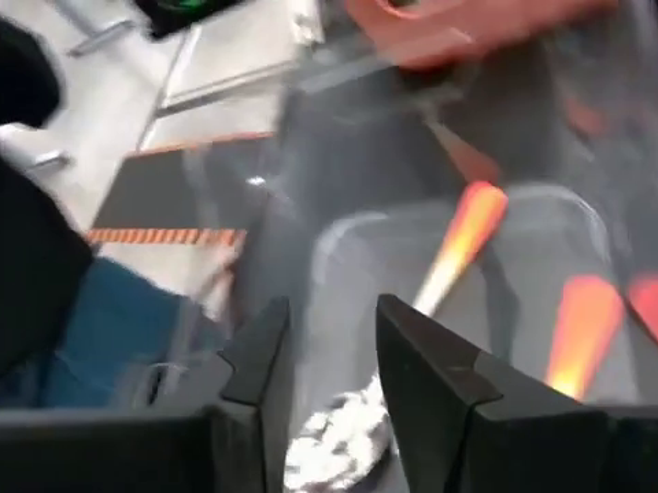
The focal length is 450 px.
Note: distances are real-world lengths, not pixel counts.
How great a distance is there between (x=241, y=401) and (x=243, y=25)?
7.787 feet

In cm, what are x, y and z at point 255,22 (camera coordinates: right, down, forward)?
(-35.2, -106.6, 207.3)

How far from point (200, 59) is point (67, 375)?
6.893 ft

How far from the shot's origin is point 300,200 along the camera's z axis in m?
0.306

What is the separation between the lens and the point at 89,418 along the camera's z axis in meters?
0.033

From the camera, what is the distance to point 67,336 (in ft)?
1.312

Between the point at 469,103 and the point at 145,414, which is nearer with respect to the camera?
the point at 145,414

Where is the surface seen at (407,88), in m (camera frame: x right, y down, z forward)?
(0.053, -0.109, 0.309)

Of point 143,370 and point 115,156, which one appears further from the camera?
point 115,156

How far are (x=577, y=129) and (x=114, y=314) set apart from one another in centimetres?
39.4

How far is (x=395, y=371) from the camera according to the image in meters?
0.091

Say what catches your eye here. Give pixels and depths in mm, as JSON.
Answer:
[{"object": "orange-handled spoon", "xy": [454, 254], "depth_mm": 232}]

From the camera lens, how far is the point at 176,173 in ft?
5.471

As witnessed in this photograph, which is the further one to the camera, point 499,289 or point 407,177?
point 407,177

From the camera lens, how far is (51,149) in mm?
2345

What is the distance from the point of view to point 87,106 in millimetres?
2429

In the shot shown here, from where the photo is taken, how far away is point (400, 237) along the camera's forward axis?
255 mm

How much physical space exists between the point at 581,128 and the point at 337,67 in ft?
0.621
